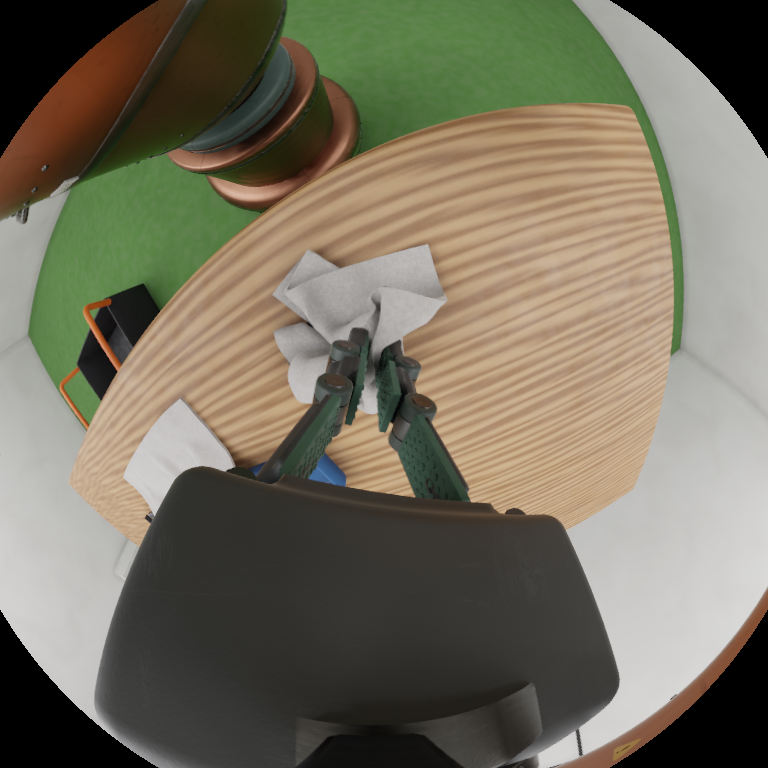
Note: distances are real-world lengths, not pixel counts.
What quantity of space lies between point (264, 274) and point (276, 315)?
42 millimetres

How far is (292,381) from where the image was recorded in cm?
22.7

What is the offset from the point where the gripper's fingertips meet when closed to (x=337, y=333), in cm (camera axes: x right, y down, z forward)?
(-3.1, -2.7, 5.0)

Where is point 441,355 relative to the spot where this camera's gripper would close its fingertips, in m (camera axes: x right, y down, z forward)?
(0.066, -0.014, 0.099)

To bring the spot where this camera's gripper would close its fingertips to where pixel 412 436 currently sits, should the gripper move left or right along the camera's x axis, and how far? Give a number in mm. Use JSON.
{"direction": "right", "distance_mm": 19}

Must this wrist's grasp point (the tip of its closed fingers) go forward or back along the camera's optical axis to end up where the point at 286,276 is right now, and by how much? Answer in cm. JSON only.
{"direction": "forward", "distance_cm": 4.7}

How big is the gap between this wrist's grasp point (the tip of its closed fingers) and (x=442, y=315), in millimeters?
112

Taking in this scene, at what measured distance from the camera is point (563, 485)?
414 millimetres

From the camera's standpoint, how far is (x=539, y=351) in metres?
0.269

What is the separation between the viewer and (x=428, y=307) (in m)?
0.154

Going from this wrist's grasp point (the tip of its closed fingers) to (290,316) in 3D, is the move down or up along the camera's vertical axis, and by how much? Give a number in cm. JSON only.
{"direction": "up", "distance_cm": 4.9}

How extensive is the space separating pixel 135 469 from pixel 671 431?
2135mm

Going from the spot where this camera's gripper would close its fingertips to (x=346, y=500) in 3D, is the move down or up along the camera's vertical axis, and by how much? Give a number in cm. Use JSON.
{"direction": "down", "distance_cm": 3.8}

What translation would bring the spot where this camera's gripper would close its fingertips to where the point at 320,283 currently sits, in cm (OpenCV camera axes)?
(-4.6, -6.9, 4.1)

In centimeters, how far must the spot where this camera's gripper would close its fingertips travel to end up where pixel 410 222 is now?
13.2

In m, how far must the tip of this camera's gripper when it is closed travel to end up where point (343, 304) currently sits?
0.082

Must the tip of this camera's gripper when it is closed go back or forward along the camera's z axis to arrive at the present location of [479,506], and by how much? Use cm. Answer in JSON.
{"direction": "back", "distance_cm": 11.0}

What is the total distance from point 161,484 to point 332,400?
544 millimetres

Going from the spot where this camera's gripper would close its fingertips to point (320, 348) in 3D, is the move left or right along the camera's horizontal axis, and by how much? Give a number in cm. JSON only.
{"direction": "left", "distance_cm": 5.0}

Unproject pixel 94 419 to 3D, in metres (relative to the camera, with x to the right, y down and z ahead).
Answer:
(-0.571, 0.070, 0.303)
